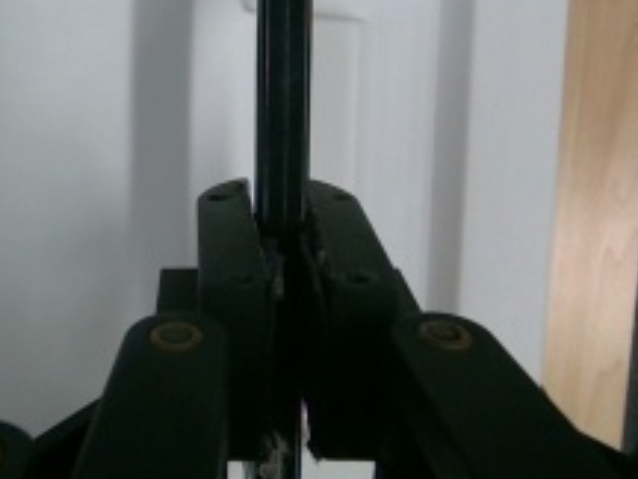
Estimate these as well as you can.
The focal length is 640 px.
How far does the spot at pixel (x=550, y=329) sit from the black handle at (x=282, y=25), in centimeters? approximately 34.0 cm
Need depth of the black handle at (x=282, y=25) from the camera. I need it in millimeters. approximately 87 mm
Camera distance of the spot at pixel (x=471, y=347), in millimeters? approximately 74 mm
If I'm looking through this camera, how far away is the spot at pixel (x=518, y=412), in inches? approximately 2.5 in
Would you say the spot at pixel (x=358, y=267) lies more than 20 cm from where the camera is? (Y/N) N
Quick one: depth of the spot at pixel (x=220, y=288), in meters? approximately 0.077 m
